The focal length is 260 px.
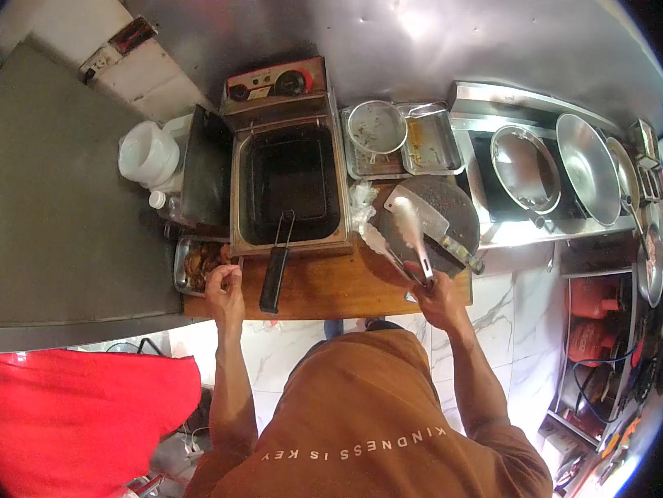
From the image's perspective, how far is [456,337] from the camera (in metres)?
0.36

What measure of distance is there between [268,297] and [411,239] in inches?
11.92

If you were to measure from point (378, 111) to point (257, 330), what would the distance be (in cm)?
129.5

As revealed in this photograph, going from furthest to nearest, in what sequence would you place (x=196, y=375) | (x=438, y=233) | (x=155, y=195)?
(x=196, y=375), (x=438, y=233), (x=155, y=195)

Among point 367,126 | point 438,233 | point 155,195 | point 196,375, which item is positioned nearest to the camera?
point 155,195

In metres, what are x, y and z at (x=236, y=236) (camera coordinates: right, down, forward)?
(-0.223, -0.030, 0.574)

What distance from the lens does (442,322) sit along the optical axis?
0.38 m

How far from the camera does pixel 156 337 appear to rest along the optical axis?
146.2cm

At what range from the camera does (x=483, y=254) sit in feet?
4.55

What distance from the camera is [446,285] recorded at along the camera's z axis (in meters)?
0.39

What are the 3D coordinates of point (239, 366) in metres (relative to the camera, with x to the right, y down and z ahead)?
(-0.161, 0.211, 0.398)

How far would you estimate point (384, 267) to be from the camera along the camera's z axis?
67.6 cm

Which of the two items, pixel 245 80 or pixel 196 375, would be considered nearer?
pixel 245 80

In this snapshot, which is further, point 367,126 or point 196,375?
point 196,375

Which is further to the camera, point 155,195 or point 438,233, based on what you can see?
point 438,233

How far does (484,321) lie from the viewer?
1324mm

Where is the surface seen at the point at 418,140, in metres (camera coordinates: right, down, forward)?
(0.275, -0.333, 0.709)

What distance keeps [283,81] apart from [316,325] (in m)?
1.29

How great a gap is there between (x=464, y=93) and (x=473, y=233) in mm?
407

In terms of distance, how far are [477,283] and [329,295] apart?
1.11m

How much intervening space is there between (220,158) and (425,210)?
573 millimetres

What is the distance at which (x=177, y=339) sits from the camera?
148.5cm

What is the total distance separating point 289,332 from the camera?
1409 mm
